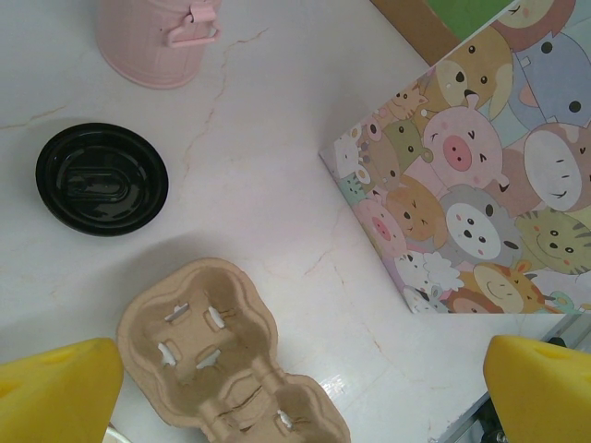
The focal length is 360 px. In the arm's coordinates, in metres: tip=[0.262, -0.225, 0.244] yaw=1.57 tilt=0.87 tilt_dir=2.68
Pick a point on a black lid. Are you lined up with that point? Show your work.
Black lid: pixel (102, 177)
Where the gripper would land, going straight down: (168, 343)
Gap right in the picture ≈ -0.064 m
Gap up in the picture ≈ 0.125 m
Picture right, in the arm's axes = (cos(yaw), sin(yaw)) = (cos(1.57), sin(1.57)) = (0.001, 1.000)
Picture up, in the arm's axes = (-sin(yaw), cos(yaw)) = (-1.000, 0.001)
Move = gap right · picture right + gap up · picture up = -0.064 · (0.001, 1.000) + 0.125 · (-1.000, 0.001) = (-0.125, -0.064) m
Goal = tip + move = (0.262, -0.225) + (-0.125, -0.064) = (0.137, -0.289) m
Distance to move = √((-0.125)² + (-0.064)²) = 0.140 m
Lined up (within 0.02 m)? 0.140 ≥ 0.02, so no
